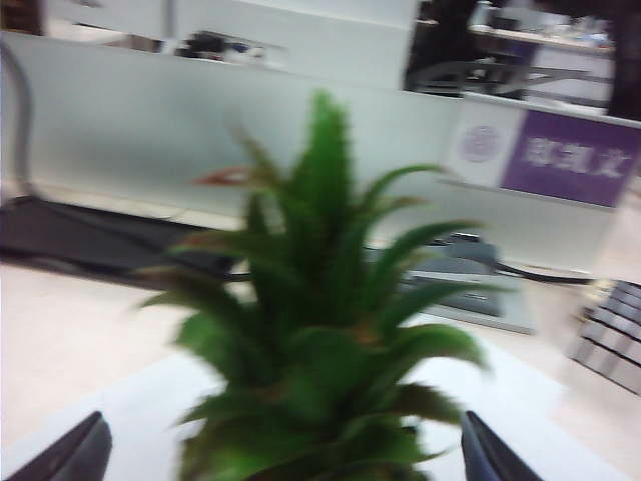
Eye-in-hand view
The surface at (x=618, y=18) appears at a camera distance of 166 cm.
Seen from the camera, the surface at (x=211, y=53) lies at a depth of 57 cm.
The surface at (x=65, y=375) lies at roughly 30 cm from the camera.
Between the surface at (x=420, y=54) and the surface at (x=87, y=221), the one closer to the camera is the surface at (x=87, y=221).
From the viewpoint of this photo, the surface at (x=151, y=95) is 47 cm away.
The direct distance between the surface at (x=211, y=53) and the surface at (x=65, y=375) works out to 42 cm.
The distance from the camera to the surface at (x=76, y=218) comes out to 47 cm.
